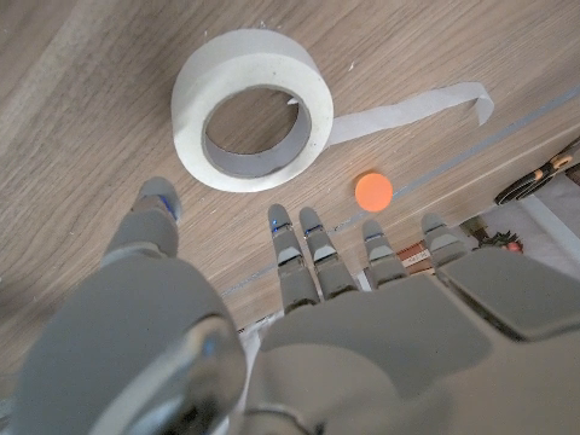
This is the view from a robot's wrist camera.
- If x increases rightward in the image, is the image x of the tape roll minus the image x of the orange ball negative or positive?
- Negative
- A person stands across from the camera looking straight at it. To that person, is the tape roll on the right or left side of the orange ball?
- Right
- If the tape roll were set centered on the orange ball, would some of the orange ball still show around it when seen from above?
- No
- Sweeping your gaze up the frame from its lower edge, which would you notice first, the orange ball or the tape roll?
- The orange ball
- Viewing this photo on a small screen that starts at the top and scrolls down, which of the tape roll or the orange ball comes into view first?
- The tape roll
